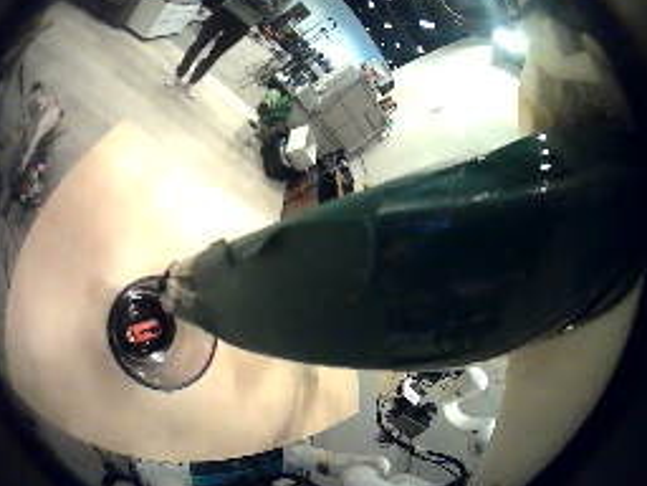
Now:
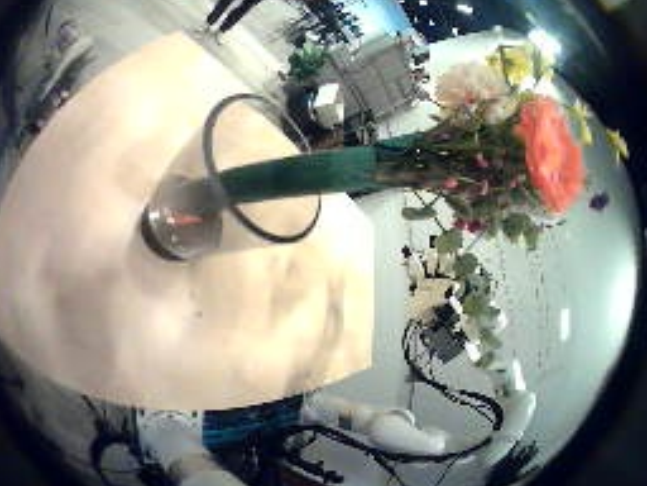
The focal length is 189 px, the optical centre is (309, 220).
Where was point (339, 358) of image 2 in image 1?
[318, 413]
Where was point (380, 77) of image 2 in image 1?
[348, 113]
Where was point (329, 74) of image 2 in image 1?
[299, 117]
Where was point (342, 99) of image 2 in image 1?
[313, 141]
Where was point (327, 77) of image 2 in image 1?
[297, 120]
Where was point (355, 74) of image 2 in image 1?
[324, 114]
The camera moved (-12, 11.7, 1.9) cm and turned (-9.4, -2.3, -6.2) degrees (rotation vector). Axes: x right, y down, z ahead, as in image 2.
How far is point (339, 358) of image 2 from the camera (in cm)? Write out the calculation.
In image 1: (318, 413)
Lens distortion: too large to triangulate
Depth by eye ≈ 55.7 cm
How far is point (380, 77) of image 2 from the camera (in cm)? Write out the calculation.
In image 1: (348, 113)
Lens distortion: too large to triangulate
Depth by eye ≈ 169.4 cm
